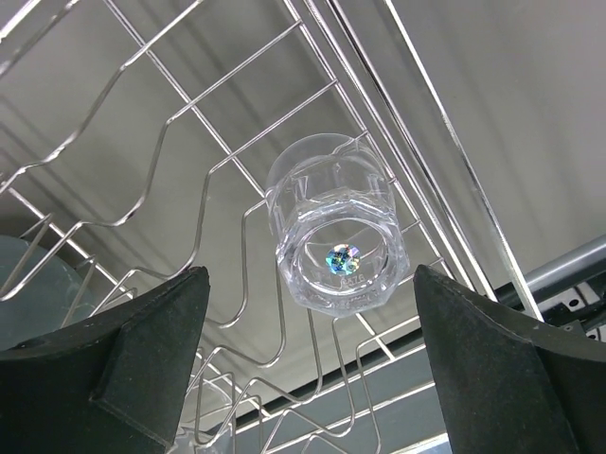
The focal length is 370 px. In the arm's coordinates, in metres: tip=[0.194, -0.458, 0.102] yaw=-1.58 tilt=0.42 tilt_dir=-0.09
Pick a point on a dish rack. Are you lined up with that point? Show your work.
Dish rack: at (320, 24)
Going straight down, the gripper lands at: (310, 275)
Gap right in the image ≈ 0.008 m
Gap up in the image ≈ 0.093 m
Image right, in the arm's axes = (cos(yaw), sin(yaw)) = (cos(-1.58), sin(-1.58)) = (-0.009, -1.000)
Image up, in the arm's axes = (-sin(yaw), cos(yaw)) = (1.000, -0.009)
Move = gap right × image right + gap up × image up = 0.008 × (-0.009, -1.000) + 0.093 × (1.000, -0.009) = (0.093, -0.009) m
New position = tip + move = (0.194, -0.458) + (0.093, -0.009) = (0.287, -0.467) m
Length of the move = √(0.093² + (-0.009)²) = 0.093 m
Lined up (within 0.02 m)? 0.093 ≥ 0.02, so no
